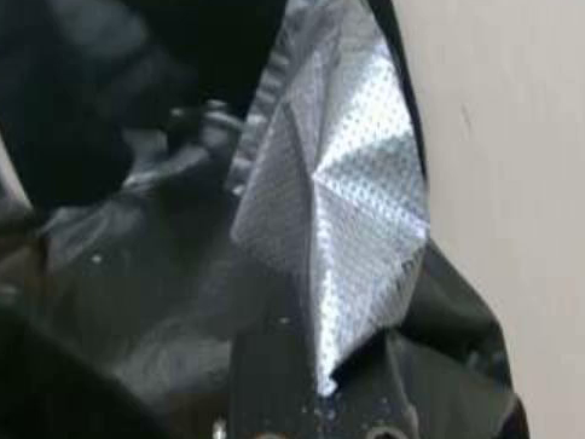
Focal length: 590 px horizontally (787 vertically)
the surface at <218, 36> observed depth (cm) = 39
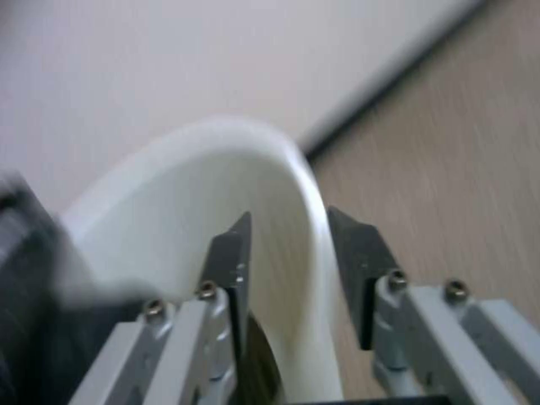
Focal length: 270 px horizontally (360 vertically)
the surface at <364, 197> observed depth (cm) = 46
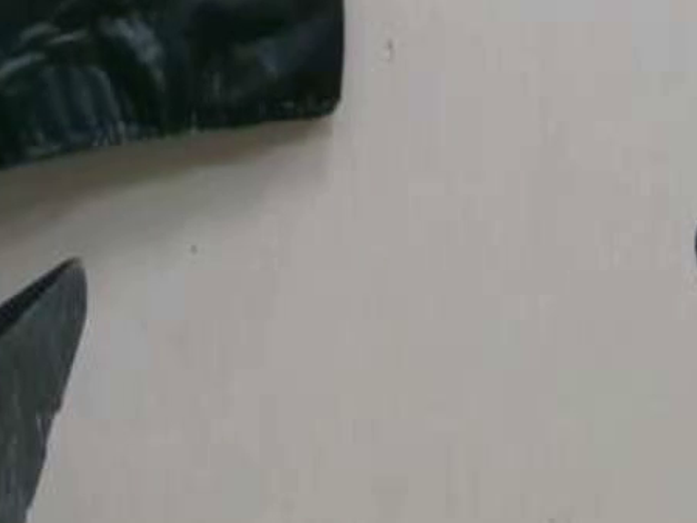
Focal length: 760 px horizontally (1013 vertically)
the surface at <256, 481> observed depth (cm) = 53
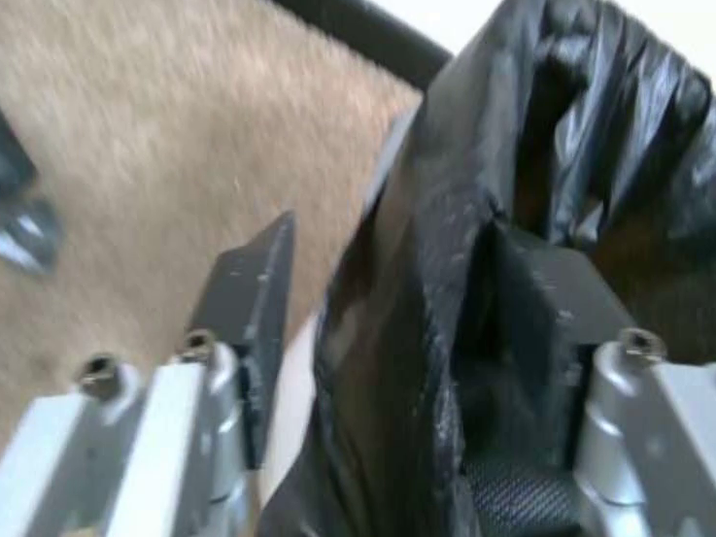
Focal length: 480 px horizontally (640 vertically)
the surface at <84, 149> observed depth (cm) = 35
